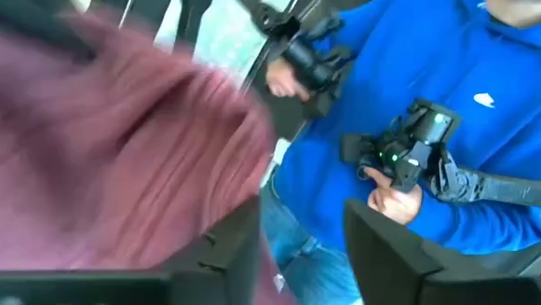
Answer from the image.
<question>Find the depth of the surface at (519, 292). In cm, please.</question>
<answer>Along the camera's viewing axis, the surface at (519, 292) is 3.8 centimetres out.</answer>
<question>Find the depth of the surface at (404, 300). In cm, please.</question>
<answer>Along the camera's viewing axis, the surface at (404, 300) is 6.5 centimetres out.</answer>
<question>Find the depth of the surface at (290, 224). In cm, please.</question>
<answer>Along the camera's viewing axis, the surface at (290, 224) is 82.6 centimetres out.</answer>
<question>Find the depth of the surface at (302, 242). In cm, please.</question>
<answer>Along the camera's viewing axis, the surface at (302, 242) is 82.8 centimetres out.</answer>
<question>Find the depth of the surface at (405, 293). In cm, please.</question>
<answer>Along the camera's viewing axis, the surface at (405, 293) is 6.5 centimetres out.</answer>
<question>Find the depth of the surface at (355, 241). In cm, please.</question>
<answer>Along the camera's viewing axis, the surface at (355, 241) is 9.1 centimetres out.</answer>
